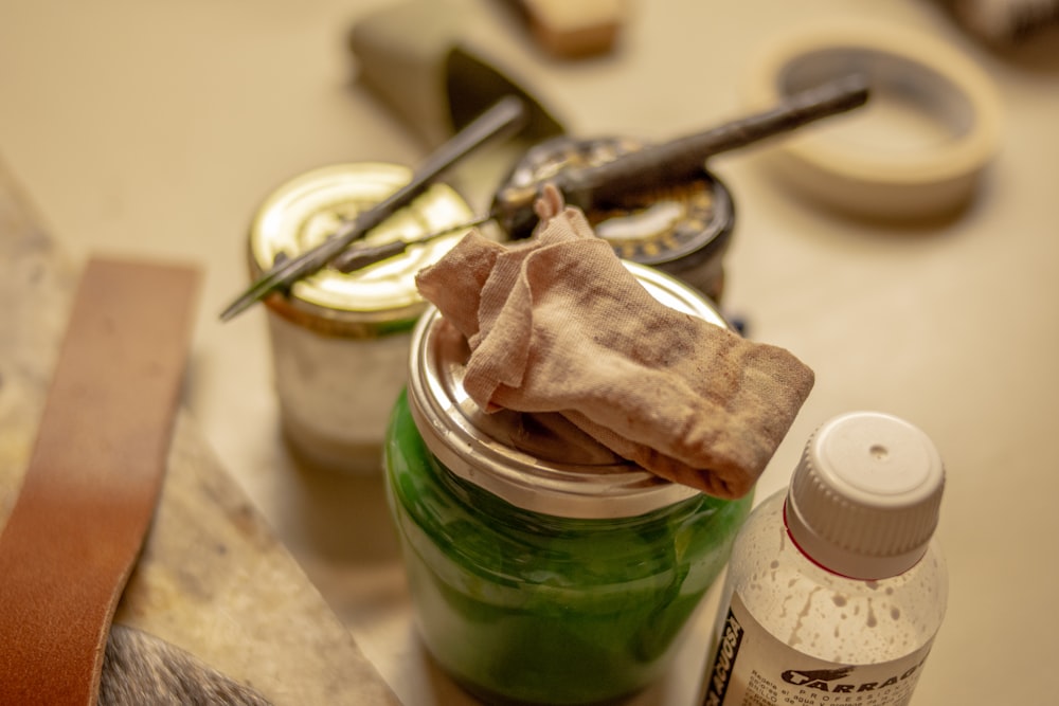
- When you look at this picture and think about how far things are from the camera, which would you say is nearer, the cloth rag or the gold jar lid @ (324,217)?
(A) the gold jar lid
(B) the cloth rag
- (B)
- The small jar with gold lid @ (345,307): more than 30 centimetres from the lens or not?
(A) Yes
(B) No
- (A)
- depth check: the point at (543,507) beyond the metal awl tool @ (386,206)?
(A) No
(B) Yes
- (A)
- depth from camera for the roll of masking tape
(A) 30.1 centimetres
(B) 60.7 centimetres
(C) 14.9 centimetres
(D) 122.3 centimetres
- (B)
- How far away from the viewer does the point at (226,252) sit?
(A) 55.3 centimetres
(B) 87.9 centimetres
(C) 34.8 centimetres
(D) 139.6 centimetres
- (A)
